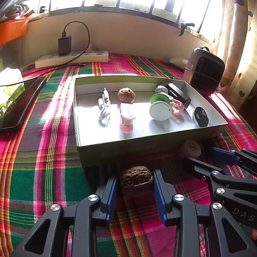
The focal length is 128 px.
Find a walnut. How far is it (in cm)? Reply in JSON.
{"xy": [136, 182], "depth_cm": 10.6}
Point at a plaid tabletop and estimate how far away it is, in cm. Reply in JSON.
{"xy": [38, 176], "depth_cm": 10.6}
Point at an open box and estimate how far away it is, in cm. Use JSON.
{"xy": [127, 149], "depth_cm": 13.0}
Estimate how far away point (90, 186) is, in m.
0.12
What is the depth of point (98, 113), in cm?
18.1
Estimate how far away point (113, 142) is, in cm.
11.3
